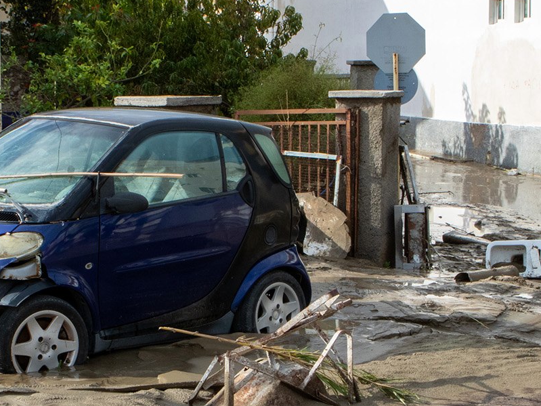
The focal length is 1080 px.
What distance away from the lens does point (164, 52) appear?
14.1 m

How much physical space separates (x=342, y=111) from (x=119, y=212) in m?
4.95

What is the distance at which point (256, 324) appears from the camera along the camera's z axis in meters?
7.58

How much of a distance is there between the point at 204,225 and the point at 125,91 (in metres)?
6.97

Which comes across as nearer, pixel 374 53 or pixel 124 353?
pixel 124 353

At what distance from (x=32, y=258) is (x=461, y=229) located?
8147 mm

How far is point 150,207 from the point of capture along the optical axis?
6976 millimetres

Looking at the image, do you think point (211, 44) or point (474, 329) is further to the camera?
point (211, 44)

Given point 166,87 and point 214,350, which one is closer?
point 214,350

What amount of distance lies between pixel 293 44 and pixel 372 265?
23752 millimetres

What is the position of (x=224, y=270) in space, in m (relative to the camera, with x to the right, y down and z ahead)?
(-0.32, 0.46, 7.40)

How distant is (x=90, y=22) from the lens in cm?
1411

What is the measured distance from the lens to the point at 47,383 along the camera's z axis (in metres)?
6.19

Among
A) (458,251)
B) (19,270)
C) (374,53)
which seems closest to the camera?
(19,270)

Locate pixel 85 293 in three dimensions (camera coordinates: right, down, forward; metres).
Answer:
(-1.14, 0.56, 6.61)

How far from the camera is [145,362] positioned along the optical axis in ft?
22.7

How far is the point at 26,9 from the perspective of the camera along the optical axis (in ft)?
53.8

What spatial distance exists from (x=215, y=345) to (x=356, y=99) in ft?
15.0

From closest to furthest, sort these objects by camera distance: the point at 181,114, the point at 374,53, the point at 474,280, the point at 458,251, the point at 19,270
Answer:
the point at 19,270 → the point at 181,114 → the point at 474,280 → the point at 458,251 → the point at 374,53

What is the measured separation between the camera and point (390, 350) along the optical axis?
288 inches

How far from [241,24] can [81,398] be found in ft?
34.4

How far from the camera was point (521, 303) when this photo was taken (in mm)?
9367

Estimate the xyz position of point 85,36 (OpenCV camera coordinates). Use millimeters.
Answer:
(-2322, -2095, 13479)
